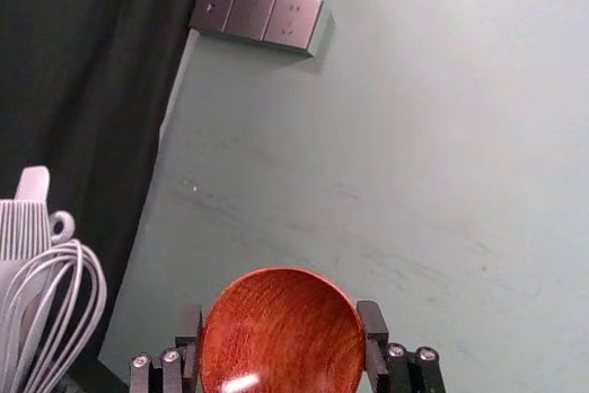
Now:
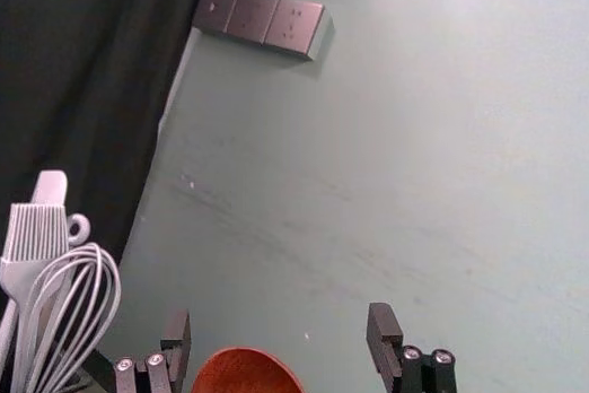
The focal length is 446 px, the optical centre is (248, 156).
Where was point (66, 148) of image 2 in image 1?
[66, 154]
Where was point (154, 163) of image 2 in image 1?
[156, 168]
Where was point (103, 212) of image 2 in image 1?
[106, 221]
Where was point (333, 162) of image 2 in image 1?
[338, 159]
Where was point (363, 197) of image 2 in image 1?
[371, 194]
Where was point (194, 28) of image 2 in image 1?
[192, 30]
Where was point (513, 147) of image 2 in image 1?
[526, 136]
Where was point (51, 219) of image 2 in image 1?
[31, 216]
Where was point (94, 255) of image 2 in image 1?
[74, 252]
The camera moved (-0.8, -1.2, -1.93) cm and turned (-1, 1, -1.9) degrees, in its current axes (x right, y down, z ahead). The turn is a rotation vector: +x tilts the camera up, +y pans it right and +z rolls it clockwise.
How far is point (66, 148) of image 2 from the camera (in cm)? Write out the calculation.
Same point in image 1: (66, 154)
Lens distortion: small
Corrected for the turn = (66, 154) rotated by (1, -1, 1.9) degrees = (57, 140)
Disparity in x = 57 − 66 = -9 px, too small to triangulate
Estimated depth ≈ 84.7 cm
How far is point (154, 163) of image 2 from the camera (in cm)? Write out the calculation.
Same point in image 1: (156, 168)
Lens distortion: small
Corrected for the turn = (156, 168) rotated by (1, -1, 1.9) degrees = (148, 157)
Disparity in x = 148 − 154 = -6 px, too small to triangulate
Estimated depth ≈ 93.1 cm
